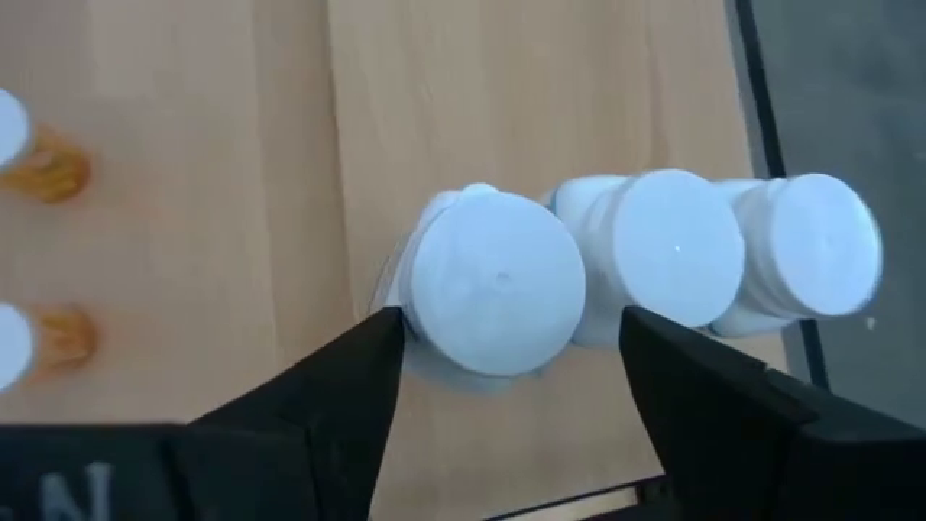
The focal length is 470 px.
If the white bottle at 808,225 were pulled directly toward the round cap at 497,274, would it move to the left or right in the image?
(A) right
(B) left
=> B
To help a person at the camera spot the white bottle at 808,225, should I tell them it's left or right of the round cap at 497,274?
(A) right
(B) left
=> A
